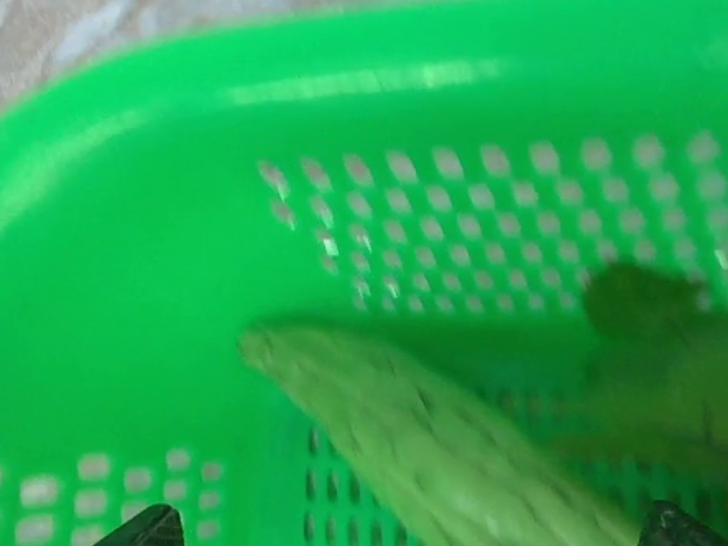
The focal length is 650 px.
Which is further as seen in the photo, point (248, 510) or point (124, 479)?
point (248, 510)

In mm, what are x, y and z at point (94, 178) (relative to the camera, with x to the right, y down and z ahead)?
(-42, -15, 104)

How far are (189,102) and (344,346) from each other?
6.7 centimetres

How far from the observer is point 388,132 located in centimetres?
9.5

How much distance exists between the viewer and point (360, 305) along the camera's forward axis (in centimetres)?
15.3

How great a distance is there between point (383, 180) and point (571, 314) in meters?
0.062

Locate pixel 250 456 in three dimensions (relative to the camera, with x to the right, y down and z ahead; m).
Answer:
(-0.031, 0.050, 0.174)

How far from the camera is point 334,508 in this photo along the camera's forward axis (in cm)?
17.0

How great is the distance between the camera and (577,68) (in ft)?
0.274

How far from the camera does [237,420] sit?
0.168 metres

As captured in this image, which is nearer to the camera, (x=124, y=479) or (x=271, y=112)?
(x=271, y=112)

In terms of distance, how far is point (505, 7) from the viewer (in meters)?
0.086

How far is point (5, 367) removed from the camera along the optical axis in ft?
0.377

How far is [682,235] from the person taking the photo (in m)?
0.112

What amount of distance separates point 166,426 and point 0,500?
38 mm

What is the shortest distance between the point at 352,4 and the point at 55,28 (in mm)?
112

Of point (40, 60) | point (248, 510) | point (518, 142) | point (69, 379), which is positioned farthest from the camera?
point (40, 60)
